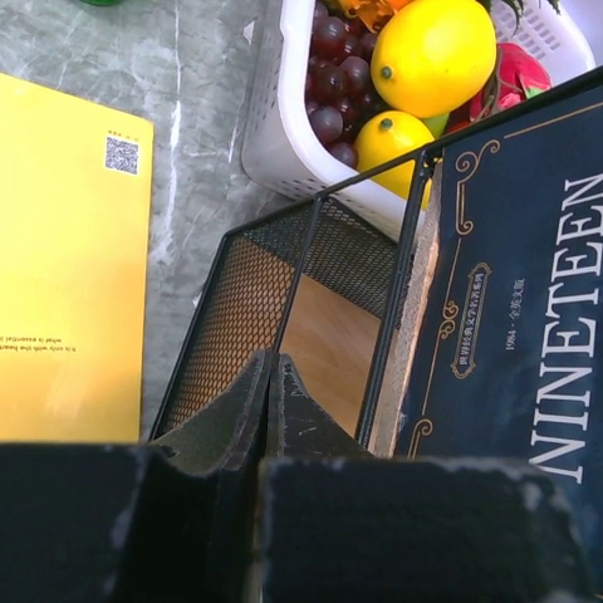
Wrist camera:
**Suppose a fan blew on the cover at (21, 179) from the side that faces the centre of the picture. Which way would it get pushed, right or left?**
left

**A vertical line starts at the photo's centre and slides sideways. To reach a side edge without ever crossing the white fruit basket at (547, 30), which way should it slide, right or left?**
left

